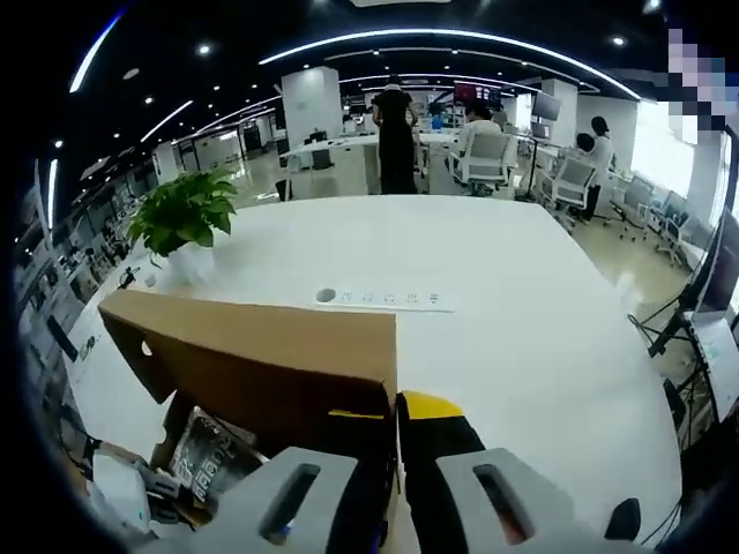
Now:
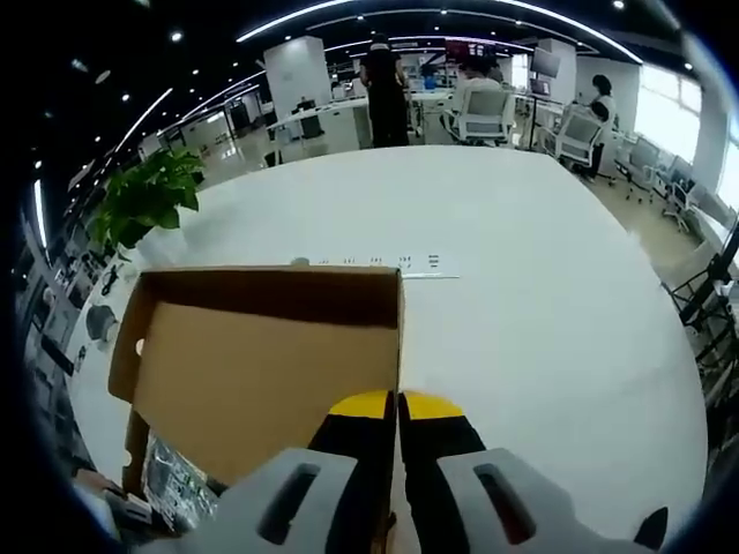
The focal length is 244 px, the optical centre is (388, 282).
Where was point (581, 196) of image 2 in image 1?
[564, 243]
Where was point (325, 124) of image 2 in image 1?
[335, 157]
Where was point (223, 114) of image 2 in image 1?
[236, 134]
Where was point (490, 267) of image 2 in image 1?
[477, 304]
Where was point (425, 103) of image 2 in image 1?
[432, 145]
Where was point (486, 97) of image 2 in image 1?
[489, 140]
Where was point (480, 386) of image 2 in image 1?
[466, 389]
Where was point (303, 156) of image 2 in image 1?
[314, 189]
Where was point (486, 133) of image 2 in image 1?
[487, 176]
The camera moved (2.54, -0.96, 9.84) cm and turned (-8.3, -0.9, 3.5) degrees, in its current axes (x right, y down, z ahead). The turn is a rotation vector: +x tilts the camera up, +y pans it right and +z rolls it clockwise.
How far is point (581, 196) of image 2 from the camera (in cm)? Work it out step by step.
In image 1: (564, 243)
Lens distortion: too large to triangulate
Depth by eye ≈ 45.1 cm
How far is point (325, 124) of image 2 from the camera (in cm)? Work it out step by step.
In image 1: (335, 157)
Lens distortion: too large to triangulate
Depth by eye ≈ 235.9 cm
